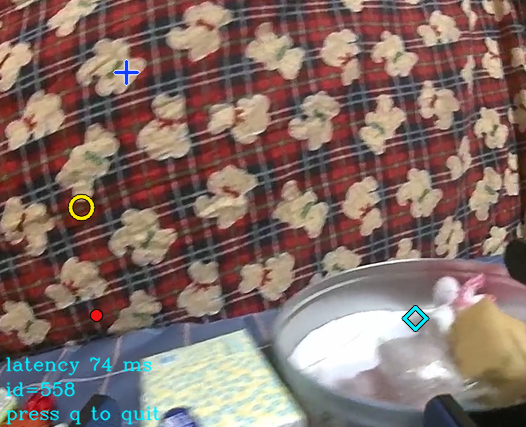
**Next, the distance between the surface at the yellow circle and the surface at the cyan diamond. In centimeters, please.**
Around 39.8 cm

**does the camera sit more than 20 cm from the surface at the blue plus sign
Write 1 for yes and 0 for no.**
1

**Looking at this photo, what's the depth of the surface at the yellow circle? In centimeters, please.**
Around 39.0 cm

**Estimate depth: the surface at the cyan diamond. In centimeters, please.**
Around 36.3 cm

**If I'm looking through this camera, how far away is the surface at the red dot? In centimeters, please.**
Around 41.5 cm

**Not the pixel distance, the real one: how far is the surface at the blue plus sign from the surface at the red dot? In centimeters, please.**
Around 29.8 cm

